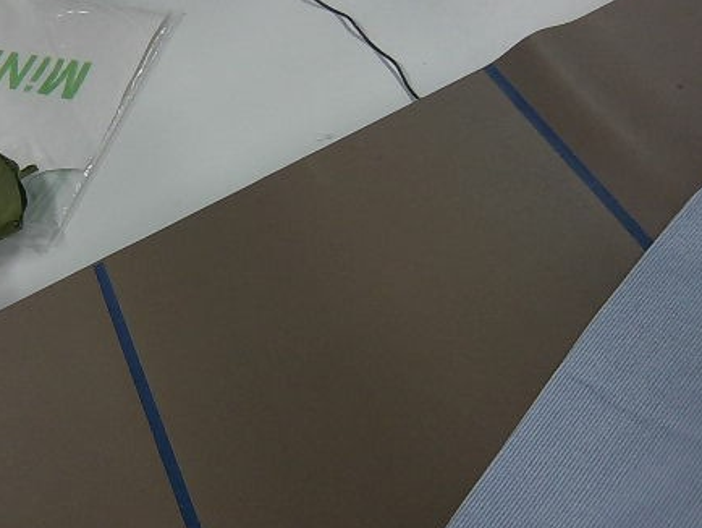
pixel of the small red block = Not in view
